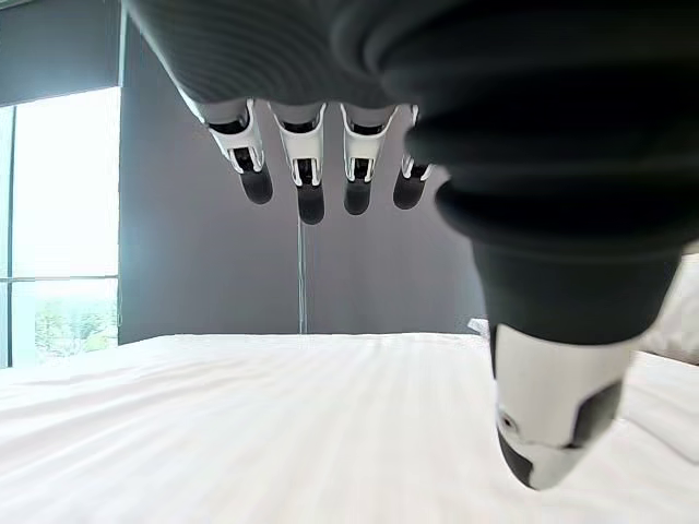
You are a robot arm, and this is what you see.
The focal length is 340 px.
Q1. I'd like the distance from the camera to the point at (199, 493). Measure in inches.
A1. 7.5 inches

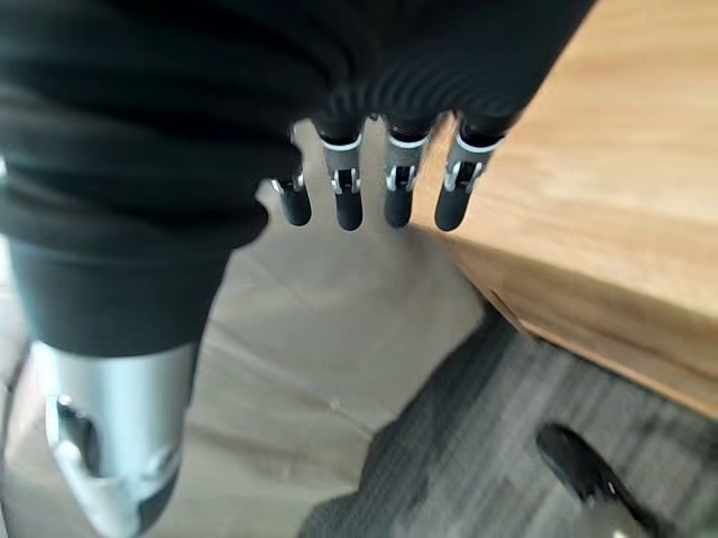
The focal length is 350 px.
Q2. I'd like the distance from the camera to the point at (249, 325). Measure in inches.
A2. 15.7 inches

